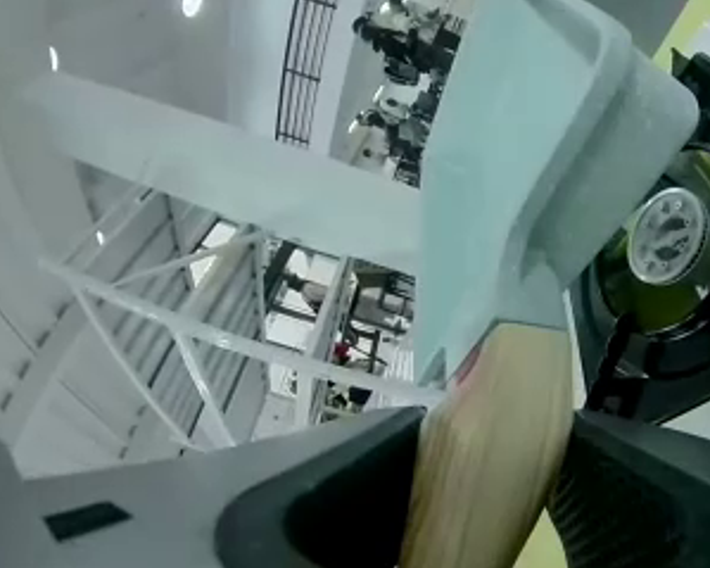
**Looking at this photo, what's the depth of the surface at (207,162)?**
1.29 m

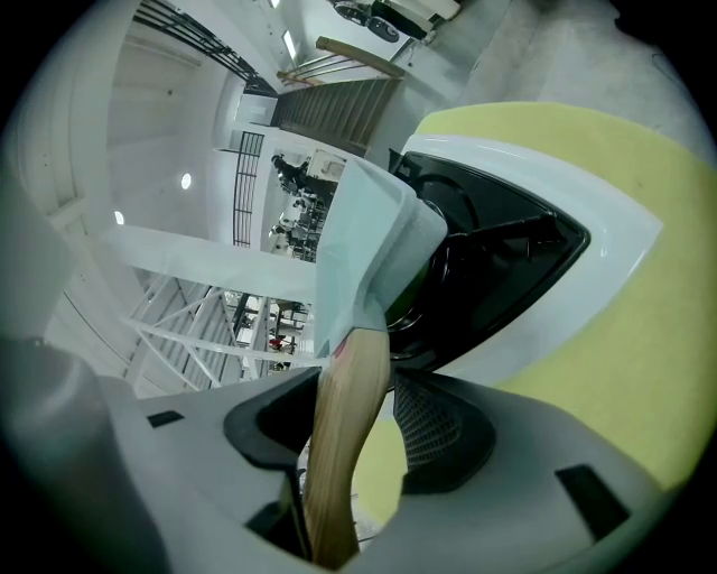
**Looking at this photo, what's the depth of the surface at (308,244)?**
5.01 m

